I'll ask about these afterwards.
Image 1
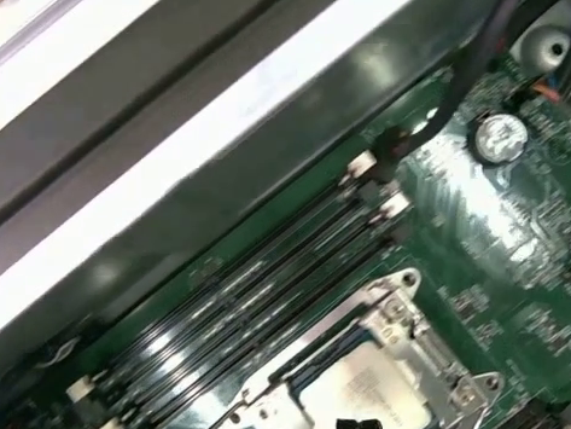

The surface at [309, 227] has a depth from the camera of 20.2 centimeters.
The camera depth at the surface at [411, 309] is 19.7 centimeters.
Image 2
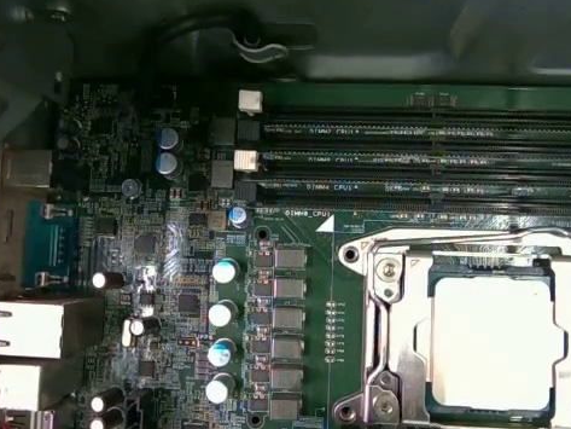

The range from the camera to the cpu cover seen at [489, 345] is 15.7 centimeters.
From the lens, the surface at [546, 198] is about 16.6 centimeters away.
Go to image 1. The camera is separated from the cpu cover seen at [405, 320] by 19.7 centimeters.
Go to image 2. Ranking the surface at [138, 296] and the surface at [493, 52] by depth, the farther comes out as the surface at [138, 296].
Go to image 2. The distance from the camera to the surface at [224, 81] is 18.1 centimeters.
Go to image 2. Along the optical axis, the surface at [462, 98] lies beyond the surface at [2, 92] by 5.2 centimeters.
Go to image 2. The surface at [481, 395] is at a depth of 15.6 centimeters.
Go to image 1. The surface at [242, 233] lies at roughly 20.5 centimeters from the camera.
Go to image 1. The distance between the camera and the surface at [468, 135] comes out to 20.4 centimeters.
